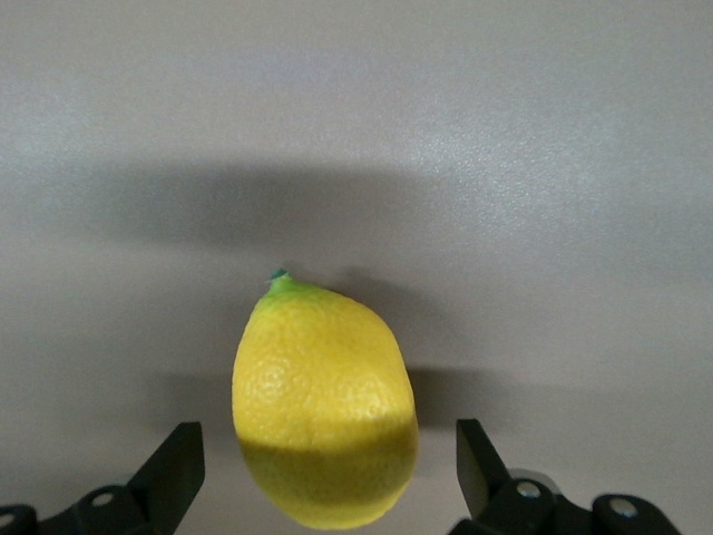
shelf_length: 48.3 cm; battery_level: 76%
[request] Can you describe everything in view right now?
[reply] A single yellow fruit with a green tip rests on a plain grey surface, with soft shadows falling around it. My two black gripper fingers reach in from the bottom corners, one on each side of it.
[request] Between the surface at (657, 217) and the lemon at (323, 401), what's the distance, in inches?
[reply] 5
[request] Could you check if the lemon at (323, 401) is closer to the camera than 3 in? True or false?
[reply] false
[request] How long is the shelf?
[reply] 48.3 cm
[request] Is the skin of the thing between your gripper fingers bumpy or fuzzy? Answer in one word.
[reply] Bumpy
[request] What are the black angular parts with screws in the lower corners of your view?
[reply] They are the fingers of my gripper.
